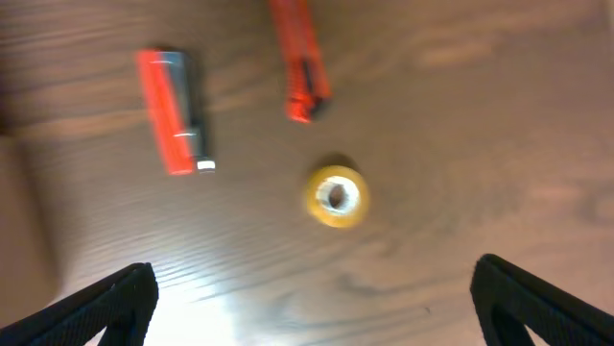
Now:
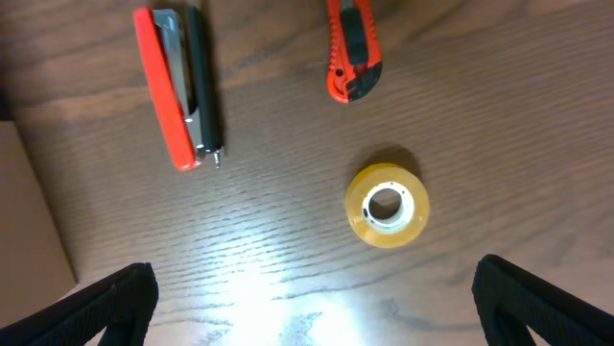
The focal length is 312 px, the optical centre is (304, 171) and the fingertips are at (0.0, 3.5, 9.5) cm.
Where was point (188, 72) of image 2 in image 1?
[189, 99]
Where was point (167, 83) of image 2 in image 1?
[171, 106]
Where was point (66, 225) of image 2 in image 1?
[56, 235]
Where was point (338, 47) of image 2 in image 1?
[297, 83]
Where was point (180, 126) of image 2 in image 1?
[180, 139]
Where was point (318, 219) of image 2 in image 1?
[285, 213]
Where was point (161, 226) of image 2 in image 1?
[152, 229]
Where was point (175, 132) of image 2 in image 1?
[173, 144]
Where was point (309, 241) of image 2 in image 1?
[279, 232]
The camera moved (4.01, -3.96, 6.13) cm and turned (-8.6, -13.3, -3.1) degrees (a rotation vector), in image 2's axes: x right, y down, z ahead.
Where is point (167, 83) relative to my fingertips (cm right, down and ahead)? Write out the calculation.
Same point in image 1: (171, 106)
Lens distortion: small
Corrected for the turn = (171, 106) rotated by (8.6, 13.3, 3.1) degrees = (251, 56)
Parallax in x = 251 − 167 = 84 px
Pixels from centre = 251 − 304 = -53 px
Depth = (focal length × move right − pixels from centre × move ahead) / parallax = (312 × 4.01 − (-53) × 6.13) / 84 = (1251.12 − (-324.89)) / 84 = 1576.01 / 84 = 18.8 cm
Right of the camera = (x − centre x) × depth / focal length = (167 − 304) × 18.8 / 312 = -8.3 cm
Down from the camera = (y − centre y) × depth / focal length = (83 − 171) × 18.8 / 312 = -5.3 cm
From the fingertips = (right, down, depth) − fingertips = (-8.3, -5.3, 18.8) − (0.0, 3.5, 9.5) = (-8.3, -8.8, 9.3) cm
Would closing now pinch that exact spot? no
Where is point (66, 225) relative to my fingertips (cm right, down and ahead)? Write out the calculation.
Same point in image 1: (56, 235)
Lens distortion: small
Corrected for the turn = (56, 235) rotated by (8.6, 13.3, 3.1) degrees = (159, 172)
Parallax in x = 159 − 66 = 93 px
Pixels from centre = 159 − 304 = -145 px
Depth = (focal length × move right − pixels from centre × move ahead) / parallax = (312 × 4.01 − (-145) × 6.13) / 93 = (1251.12 − (-888.85)) / 93 = 2139.97 / 93 = 23.0 cm
Right of the camera ≈ -17.7 cm
Down from the camera ≈ 4.0 cm
From the fingertips = (right, down, depth) − fingertips = (-17.7, 4.0, 23.0) − (0.0, 3.5, 9.5) = (-17.7, 0.5, 13.5) cm
Would closing now pinch that exact spot? no
